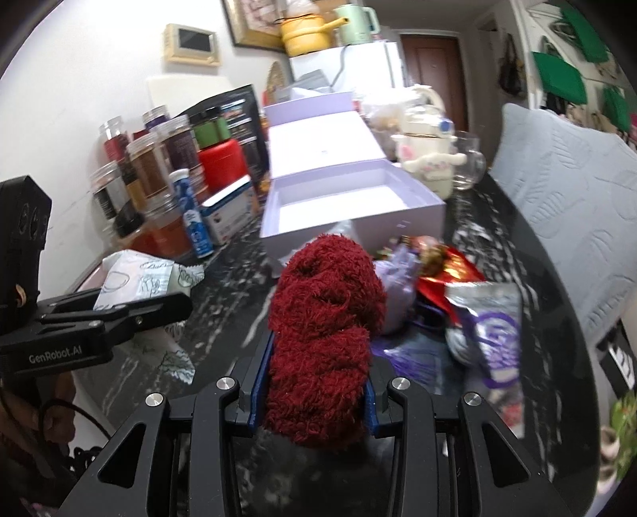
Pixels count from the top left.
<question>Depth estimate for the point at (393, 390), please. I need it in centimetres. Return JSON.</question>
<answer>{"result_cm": 7.3}</answer>
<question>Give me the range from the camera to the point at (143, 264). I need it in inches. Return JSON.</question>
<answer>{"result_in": 5.4}</answer>
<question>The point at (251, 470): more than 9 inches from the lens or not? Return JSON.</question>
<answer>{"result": false}</answer>
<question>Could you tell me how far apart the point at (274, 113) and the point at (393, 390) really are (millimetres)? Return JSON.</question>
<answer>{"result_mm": 630}</answer>
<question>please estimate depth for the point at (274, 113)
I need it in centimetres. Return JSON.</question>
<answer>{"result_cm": 51.3}</answer>
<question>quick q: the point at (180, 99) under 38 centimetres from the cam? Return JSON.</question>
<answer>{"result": false}</answer>
